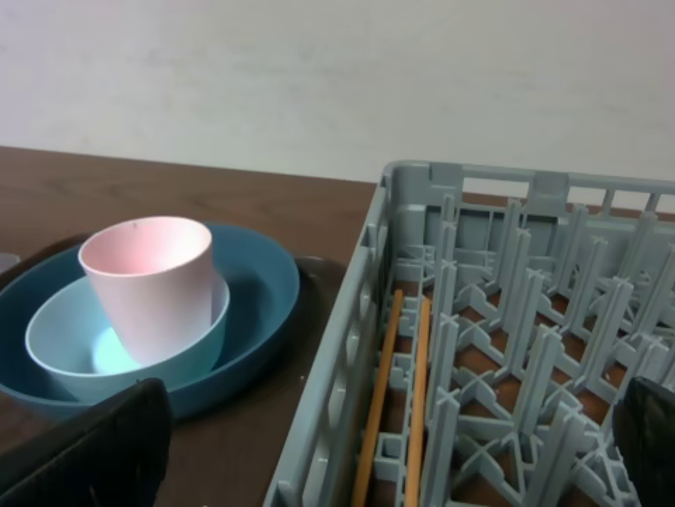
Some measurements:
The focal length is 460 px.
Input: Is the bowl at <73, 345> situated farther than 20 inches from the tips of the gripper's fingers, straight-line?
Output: No
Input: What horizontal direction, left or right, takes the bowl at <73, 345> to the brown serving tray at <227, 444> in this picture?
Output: Right
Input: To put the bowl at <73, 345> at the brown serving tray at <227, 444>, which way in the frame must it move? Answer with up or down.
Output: Down
